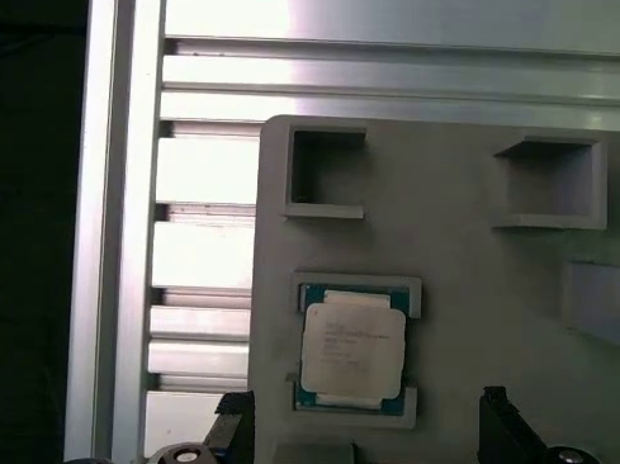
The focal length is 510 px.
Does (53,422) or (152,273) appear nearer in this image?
(152,273)

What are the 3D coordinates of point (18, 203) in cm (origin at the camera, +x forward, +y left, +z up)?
(110.5, 62.6, 6.2)

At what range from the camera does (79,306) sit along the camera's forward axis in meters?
0.24

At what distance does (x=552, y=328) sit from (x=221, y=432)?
169 millimetres

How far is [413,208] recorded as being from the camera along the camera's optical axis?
9.01 inches

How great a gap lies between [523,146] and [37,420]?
1.20 metres

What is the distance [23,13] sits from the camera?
3.594 ft

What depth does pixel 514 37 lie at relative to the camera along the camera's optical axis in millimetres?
233

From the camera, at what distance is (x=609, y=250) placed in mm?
225

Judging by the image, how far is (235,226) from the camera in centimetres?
24.2

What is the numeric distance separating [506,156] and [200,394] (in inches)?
7.10

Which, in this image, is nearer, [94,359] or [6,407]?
[94,359]

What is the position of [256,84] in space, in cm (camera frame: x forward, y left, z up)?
(24.1, 2.5, 7.1)

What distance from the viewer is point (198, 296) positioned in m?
0.24

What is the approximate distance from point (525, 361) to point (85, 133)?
9.14 inches

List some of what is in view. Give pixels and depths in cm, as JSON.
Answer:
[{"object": "cpu", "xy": [354, 345], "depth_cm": 21.7}, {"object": "grey fixture", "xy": [478, 282], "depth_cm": 22.8}]

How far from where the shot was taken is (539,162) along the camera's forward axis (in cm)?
22.4

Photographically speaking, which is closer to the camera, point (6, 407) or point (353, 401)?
point (353, 401)
